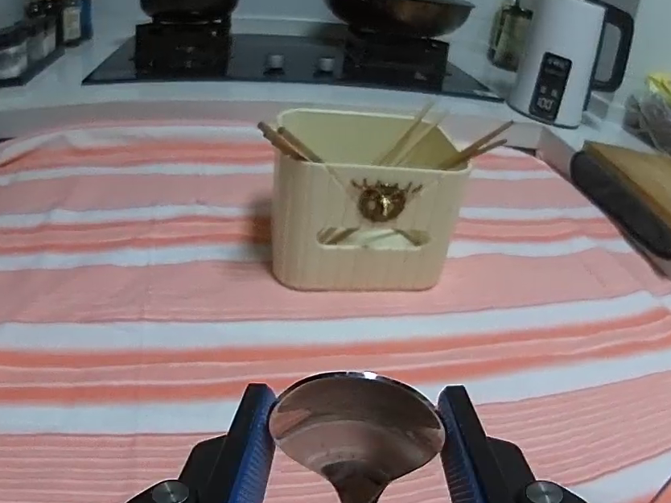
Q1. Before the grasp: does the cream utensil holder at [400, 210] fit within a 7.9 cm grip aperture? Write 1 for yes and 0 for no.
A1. 0

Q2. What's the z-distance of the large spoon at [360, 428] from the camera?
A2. 10.5 cm, roughly.

